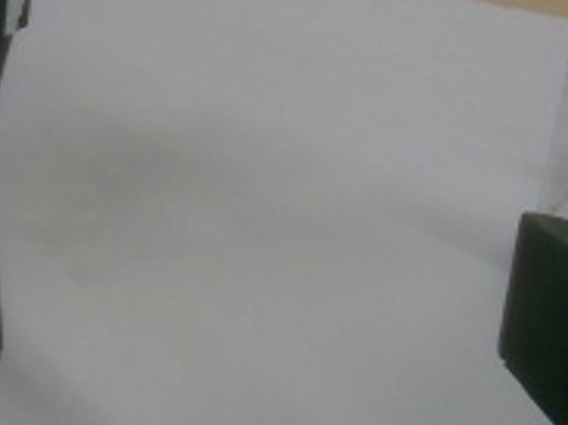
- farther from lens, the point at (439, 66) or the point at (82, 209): point at (439, 66)
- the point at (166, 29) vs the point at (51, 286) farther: point at (166, 29)
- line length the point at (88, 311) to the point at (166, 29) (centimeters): 26.4
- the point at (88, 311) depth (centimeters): 26.5
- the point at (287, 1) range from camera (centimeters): 49.0
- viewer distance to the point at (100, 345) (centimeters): 25.1
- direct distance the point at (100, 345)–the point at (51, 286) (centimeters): 4.3
